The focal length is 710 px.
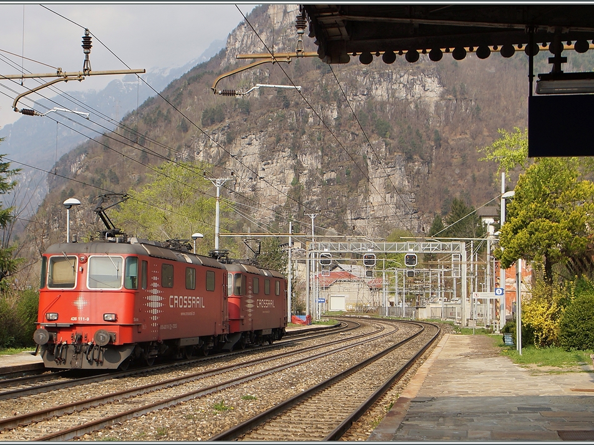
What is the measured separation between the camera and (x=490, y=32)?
8181 millimetres

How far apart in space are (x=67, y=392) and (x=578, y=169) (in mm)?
25307

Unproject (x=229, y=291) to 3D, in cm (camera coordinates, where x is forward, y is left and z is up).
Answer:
(2456, 230, -237)

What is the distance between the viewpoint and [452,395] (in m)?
13.4

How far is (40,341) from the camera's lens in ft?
53.1

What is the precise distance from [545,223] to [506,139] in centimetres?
873

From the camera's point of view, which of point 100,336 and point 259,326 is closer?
point 100,336

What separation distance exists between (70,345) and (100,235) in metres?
2.99

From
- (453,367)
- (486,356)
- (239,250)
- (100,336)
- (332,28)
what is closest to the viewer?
(332,28)

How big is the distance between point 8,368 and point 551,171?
1812cm

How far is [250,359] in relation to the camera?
22.3 m

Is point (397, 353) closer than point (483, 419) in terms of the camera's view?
No

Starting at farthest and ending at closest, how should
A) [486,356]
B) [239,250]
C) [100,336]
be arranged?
1. [239,250]
2. [486,356]
3. [100,336]

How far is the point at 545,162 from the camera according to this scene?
2474cm

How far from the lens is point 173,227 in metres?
49.0

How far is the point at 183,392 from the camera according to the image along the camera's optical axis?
13.6 m

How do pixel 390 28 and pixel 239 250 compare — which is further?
pixel 239 250

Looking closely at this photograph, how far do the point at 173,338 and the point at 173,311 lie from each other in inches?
28.5

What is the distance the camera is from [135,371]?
681 inches

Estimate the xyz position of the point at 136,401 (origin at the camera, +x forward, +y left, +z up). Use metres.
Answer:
(12.45, 2.79, -3.12)

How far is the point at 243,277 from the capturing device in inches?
991

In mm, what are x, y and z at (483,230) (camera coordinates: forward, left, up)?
(72725, -19161, -804)

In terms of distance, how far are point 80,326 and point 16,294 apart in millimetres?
8753
